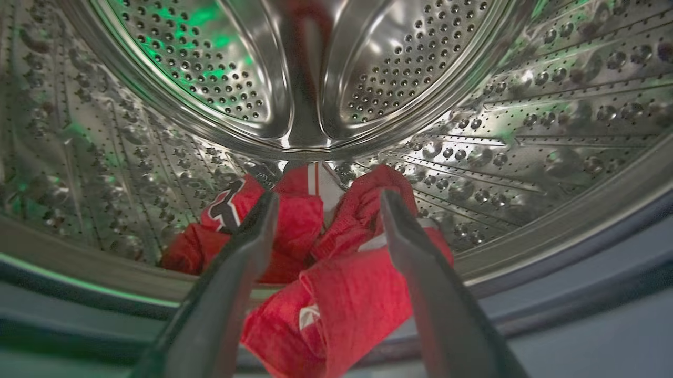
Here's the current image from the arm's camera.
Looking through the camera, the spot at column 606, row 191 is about 13 cm away.
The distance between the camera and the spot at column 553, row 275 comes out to 12 cm.
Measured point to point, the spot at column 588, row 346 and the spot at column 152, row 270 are 22 cm apart.
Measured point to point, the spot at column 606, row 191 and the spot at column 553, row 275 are 5 cm apart.
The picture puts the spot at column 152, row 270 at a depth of 15 cm.
